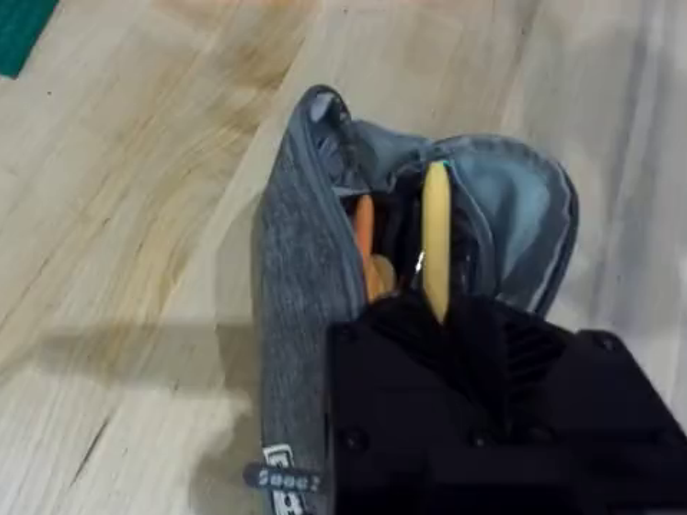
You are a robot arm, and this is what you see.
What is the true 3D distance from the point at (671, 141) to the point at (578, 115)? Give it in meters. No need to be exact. 0.07
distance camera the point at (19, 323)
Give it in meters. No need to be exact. 0.24
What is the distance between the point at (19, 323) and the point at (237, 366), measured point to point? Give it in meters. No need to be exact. 0.11
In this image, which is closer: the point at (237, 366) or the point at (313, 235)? point at (313, 235)
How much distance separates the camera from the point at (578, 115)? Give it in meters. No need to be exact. 0.36
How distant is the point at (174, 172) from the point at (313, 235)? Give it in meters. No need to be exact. 0.12
